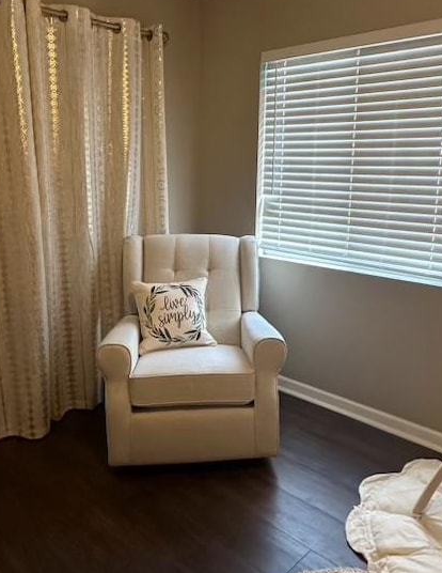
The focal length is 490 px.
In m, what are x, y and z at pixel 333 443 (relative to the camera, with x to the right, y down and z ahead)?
(0.57, 0.79, 2.46)

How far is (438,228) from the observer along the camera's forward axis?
230 centimetres

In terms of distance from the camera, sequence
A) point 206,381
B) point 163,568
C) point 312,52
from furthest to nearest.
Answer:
point 312,52 → point 206,381 → point 163,568

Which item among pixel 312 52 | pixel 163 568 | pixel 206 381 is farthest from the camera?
pixel 312 52

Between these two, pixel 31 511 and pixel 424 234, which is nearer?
pixel 31 511

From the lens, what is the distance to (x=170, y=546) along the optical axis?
1.78m

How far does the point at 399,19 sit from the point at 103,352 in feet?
6.74

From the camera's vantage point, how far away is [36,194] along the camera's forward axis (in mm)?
2345

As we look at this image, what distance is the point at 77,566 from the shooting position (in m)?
1.71

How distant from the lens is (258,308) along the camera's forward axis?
3.01m

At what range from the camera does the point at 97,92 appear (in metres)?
2.58

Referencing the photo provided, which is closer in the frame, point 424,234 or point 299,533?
point 299,533

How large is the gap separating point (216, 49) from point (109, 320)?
5.94 ft

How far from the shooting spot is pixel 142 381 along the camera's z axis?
2104 millimetres

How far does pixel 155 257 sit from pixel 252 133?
0.98 meters

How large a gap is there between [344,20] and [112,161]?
1427 mm

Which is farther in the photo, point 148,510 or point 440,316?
point 440,316

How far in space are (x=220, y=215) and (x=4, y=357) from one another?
155 centimetres

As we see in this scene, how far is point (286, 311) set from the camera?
9.71 feet

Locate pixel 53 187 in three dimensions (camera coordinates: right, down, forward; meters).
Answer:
(-0.84, -0.50, 2.50)

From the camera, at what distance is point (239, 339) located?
261 cm

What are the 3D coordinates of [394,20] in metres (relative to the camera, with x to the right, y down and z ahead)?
(0.83, -1.27, 2.28)

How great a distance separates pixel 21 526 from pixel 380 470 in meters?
1.51
